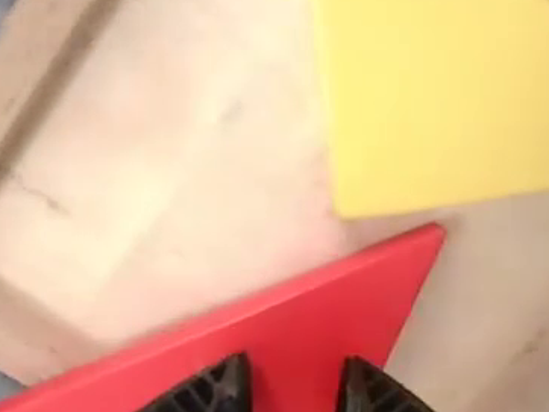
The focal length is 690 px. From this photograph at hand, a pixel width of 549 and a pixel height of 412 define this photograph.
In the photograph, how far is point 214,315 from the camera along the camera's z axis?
128 mm

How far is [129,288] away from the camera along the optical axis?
0.13m

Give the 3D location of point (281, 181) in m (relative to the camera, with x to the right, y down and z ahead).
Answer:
(0.001, -0.005, 0.127)

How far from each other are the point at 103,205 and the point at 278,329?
1.56 inches

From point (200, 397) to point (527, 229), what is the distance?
0.223ft

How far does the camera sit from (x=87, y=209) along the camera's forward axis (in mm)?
129

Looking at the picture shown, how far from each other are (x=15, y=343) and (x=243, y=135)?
5.9 centimetres

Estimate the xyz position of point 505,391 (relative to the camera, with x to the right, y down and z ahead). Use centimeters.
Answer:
(4.6, 3.7, 13.6)

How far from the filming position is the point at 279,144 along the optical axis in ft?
0.41

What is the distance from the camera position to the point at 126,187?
0.419 ft

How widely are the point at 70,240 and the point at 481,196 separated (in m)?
0.08

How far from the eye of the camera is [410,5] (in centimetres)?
11.4

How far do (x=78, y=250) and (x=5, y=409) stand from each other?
0.03 m

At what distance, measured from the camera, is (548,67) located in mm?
116

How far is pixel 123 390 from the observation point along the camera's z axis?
0.405 feet

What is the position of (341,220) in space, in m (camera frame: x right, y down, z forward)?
(0.013, 0.003, 0.129)

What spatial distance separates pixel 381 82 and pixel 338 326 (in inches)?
1.70

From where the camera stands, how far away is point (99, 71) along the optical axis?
0.12 meters
